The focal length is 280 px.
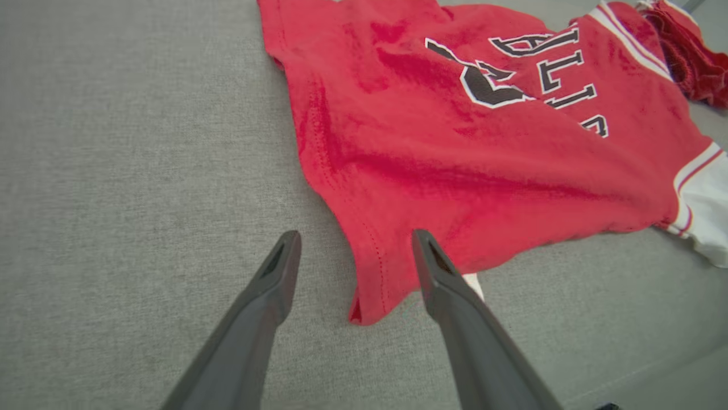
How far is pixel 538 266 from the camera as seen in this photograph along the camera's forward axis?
0.598 feet

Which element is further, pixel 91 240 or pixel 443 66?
pixel 443 66

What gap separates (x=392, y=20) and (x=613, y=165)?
214 mm

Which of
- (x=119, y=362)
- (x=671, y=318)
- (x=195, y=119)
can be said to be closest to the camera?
(x=119, y=362)

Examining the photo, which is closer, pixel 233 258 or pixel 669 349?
pixel 233 258

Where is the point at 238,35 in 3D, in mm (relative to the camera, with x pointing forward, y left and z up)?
(219, 99, 132)

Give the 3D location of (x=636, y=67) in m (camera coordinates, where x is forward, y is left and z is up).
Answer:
(0.250, -0.260, 0.126)

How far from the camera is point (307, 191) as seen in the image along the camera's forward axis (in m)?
0.166

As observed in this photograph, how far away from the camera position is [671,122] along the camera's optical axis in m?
0.242

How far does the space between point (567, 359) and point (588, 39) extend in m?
0.266

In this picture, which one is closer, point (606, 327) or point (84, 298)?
point (84, 298)

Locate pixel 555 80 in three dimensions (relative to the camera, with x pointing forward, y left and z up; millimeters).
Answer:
(233, -165, 103)

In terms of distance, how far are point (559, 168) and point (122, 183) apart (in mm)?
273

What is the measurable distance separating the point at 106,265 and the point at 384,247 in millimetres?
136

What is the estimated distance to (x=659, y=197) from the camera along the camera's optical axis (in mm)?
211

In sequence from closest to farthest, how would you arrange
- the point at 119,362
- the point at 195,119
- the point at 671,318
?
1. the point at 119,362
2. the point at 195,119
3. the point at 671,318

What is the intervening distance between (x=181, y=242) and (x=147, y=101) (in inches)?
4.01

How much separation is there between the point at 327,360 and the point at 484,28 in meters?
0.301

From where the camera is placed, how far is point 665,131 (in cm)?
24.0

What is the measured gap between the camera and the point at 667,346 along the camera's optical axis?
0.631ft

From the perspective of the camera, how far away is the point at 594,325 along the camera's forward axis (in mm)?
182

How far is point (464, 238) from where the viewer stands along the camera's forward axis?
0.172m

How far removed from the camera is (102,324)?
0.404 ft
